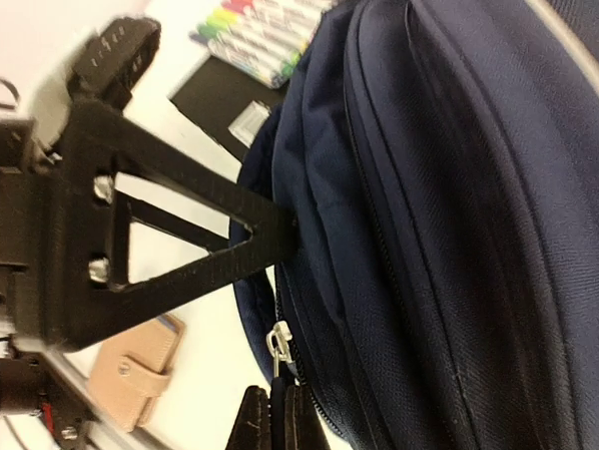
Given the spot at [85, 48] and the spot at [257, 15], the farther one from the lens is the spot at [257, 15].
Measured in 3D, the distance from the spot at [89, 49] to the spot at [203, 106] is 0.18 m.
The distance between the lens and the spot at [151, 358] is 0.24 m.
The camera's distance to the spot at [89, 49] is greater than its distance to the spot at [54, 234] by 0.04 m.
